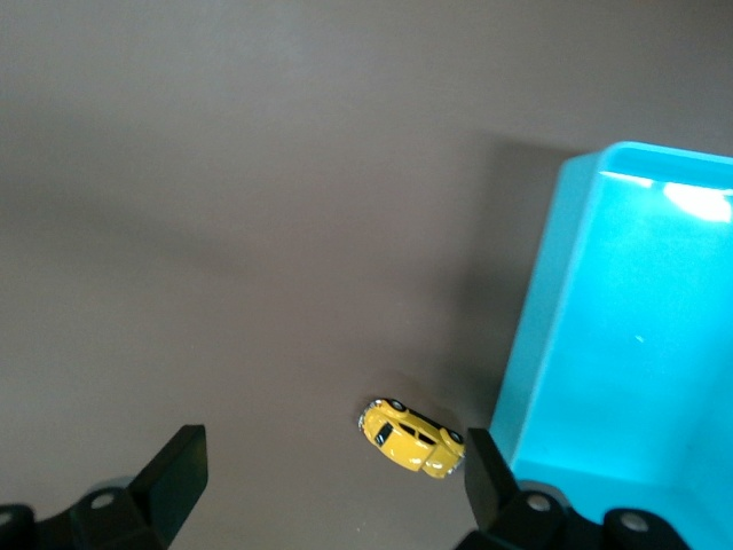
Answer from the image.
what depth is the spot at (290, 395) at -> ~0.462 m
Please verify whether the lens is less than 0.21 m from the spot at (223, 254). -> no
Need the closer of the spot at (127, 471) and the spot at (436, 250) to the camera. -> the spot at (436, 250)
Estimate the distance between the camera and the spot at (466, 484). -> ~0.146 m
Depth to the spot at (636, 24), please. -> ~0.347 m
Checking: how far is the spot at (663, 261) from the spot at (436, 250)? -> ~0.202 m
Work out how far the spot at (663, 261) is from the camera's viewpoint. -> ~0.392 m
